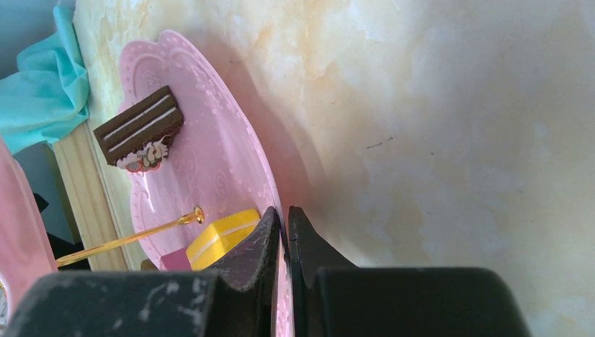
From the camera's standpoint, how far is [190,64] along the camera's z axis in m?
0.18

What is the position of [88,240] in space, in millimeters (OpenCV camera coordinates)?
(-335, 116, 492)

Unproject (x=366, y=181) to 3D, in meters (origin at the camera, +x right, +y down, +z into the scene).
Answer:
(0.027, 0.005, 0.122)

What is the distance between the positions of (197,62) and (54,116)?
346mm

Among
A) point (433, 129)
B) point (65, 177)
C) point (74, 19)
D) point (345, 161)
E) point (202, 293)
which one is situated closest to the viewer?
point (202, 293)

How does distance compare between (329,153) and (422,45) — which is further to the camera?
(329,153)

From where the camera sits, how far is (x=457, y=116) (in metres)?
0.09

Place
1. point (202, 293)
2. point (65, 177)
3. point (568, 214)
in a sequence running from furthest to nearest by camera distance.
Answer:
point (65, 177), point (568, 214), point (202, 293)

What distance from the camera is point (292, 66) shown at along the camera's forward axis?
0.446ft

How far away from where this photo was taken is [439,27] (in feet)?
0.29

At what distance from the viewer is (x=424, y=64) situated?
95 mm

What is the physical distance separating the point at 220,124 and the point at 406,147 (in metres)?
0.12

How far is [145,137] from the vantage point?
22.6 centimetres

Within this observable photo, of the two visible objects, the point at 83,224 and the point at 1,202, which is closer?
the point at 1,202

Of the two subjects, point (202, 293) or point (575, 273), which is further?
point (575, 273)

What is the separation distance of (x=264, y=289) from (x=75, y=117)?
51.8cm

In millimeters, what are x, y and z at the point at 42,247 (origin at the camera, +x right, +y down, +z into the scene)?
(-102, 31, 122)

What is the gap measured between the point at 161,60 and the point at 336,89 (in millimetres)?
152

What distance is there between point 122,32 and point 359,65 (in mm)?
268

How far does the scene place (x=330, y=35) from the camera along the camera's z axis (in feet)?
0.39

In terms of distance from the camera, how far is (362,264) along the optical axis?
13.3cm

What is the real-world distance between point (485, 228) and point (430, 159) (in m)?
0.03

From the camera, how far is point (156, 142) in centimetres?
23.4
